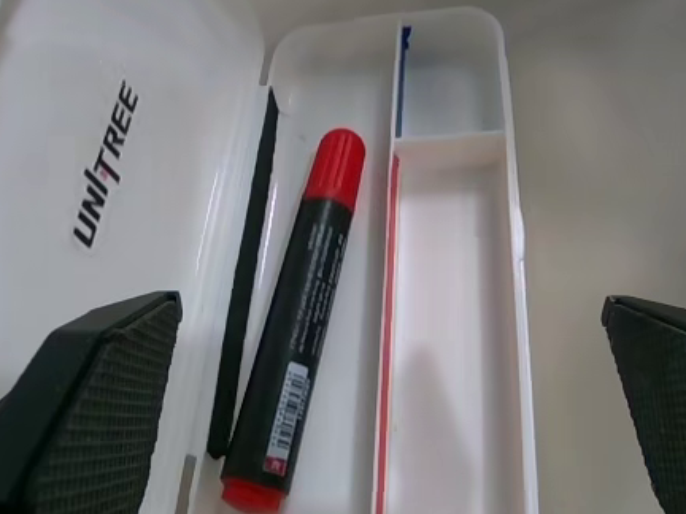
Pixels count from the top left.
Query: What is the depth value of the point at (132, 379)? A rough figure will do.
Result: 8 cm from the camera.
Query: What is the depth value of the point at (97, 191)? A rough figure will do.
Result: 16 cm from the camera.
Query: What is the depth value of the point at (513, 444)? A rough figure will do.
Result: 16 cm from the camera.
